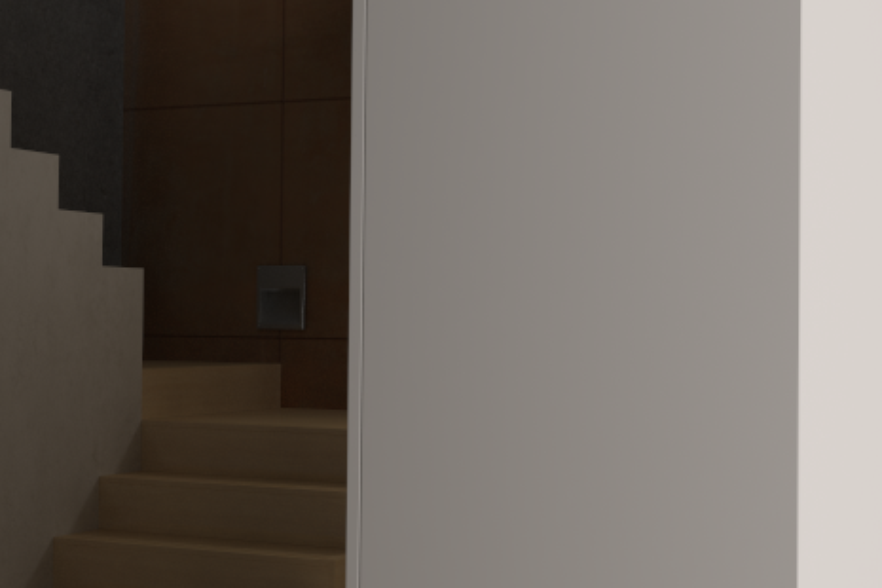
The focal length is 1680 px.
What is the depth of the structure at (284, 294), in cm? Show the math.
Opposite edges: (281, 265), (281, 330)
True span ~ 26.9 cm
Apparent span = 330 - 265 = 65 px
Distance from the camera = focal length * true span / apparent span = 1680 * 26.9 / 65 = 695.3 cm
